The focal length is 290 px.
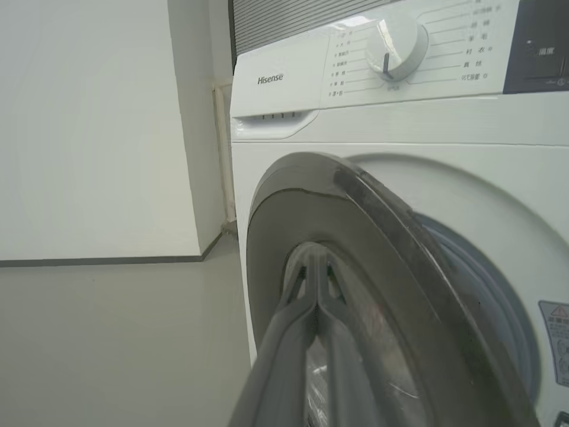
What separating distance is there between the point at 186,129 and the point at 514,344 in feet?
5.171

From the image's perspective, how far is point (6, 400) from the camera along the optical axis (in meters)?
0.799

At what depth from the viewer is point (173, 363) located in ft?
3.085

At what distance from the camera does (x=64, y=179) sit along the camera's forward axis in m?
1.534

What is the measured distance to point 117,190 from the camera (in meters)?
1.561

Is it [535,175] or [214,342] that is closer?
[535,175]

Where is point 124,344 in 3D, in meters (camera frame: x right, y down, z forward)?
(-0.560, 0.459, 1.036)

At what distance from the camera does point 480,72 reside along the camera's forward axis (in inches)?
8.68

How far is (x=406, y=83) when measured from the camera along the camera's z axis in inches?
10.56

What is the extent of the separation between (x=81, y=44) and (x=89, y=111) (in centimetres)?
30.4

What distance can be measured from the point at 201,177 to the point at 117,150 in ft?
1.390

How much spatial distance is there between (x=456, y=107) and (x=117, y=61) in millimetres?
1632

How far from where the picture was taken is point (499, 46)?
8.23 inches

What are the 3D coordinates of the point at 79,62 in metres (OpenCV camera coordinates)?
(-0.976, -0.716, 1.393)

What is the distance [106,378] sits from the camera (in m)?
0.891

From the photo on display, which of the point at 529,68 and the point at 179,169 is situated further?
the point at 179,169

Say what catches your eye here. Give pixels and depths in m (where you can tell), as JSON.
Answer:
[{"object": "dial", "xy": [397, 47], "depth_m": 0.261}, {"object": "washing machine door", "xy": [285, 201]}]

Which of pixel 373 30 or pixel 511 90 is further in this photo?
pixel 373 30
